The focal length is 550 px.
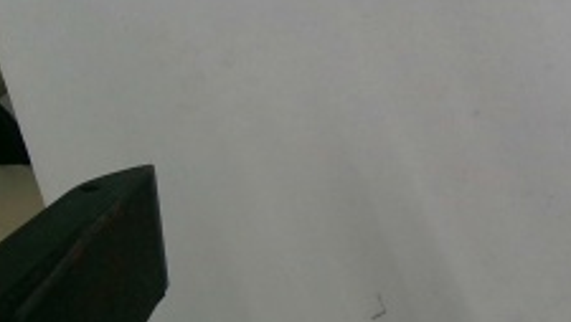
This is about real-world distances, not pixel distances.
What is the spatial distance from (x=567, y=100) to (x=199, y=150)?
0.145m

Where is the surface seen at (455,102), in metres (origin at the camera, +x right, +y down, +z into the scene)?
(0.067, -0.023, 0.209)

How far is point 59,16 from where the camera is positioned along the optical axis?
241 millimetres

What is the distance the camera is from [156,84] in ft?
0.750

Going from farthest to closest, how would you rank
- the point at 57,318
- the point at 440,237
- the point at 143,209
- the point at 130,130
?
the point at 130,130 → the point at 440,237 → the point at 143,209 → the point at 57,318

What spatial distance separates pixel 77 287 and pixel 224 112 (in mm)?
152

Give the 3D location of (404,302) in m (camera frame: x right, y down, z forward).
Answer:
(0.043, 0.051, 0.196)

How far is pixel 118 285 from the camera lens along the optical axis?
84 millimetres

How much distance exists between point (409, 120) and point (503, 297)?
7.5cm

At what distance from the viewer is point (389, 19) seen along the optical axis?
220 mm

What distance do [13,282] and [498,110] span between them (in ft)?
0.598

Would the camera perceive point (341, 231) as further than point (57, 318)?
Yes

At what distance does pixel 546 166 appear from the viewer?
0.198 metres

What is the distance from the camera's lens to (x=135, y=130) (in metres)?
0.226

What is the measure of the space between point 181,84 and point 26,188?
0.211 metres

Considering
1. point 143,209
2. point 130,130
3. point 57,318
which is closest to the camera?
point 57,318

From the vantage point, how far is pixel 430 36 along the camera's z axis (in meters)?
0.216

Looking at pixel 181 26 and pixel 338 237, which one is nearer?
pixel 338 237

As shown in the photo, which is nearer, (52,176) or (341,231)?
(341,231)

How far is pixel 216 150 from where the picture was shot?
21.9 cm

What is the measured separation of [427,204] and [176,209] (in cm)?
9.5

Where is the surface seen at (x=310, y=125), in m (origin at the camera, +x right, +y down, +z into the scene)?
(0.010, -0.014, 0.215)

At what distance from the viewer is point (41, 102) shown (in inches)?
9.22
